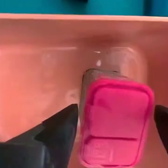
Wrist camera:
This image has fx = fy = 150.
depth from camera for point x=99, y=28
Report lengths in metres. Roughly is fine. It's roughly 0.11 m from the lens.
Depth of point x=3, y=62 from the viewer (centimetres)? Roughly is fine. Roughly 17 cm.
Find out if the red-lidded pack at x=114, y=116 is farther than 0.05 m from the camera yes
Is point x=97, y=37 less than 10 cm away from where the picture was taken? no
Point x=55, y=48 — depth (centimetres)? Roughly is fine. I'd estimate 17 cm.
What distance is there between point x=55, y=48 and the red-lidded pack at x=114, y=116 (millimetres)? It comes to 104 mm.
